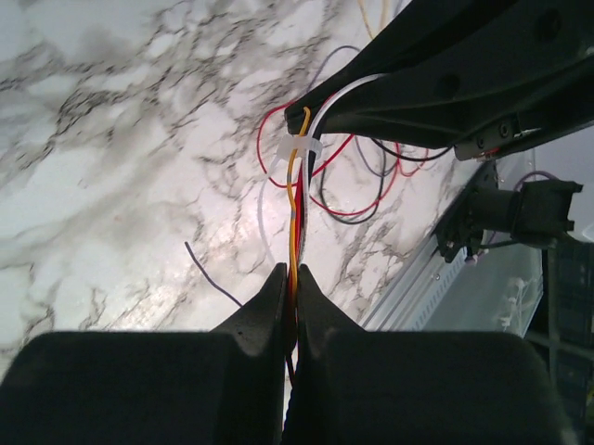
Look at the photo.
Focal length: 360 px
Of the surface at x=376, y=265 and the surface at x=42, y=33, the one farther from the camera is the surface at x=376, y=265.
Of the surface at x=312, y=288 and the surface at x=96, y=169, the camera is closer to the surface at x=312, y=288.
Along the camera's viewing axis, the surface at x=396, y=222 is 17.0 inches out.
